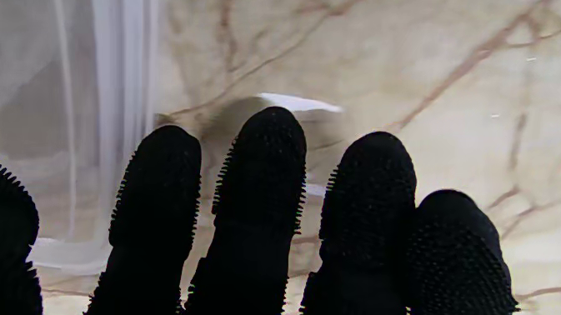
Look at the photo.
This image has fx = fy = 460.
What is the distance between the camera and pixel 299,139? approx. 0.116 meters
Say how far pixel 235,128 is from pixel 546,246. approx. 0.109 meters
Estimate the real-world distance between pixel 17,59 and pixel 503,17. approx. 0.111 meters
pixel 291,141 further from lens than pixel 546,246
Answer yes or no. no
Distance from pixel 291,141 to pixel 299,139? approx. 0.003 meters
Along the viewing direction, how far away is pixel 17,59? approx. 0.105 meters
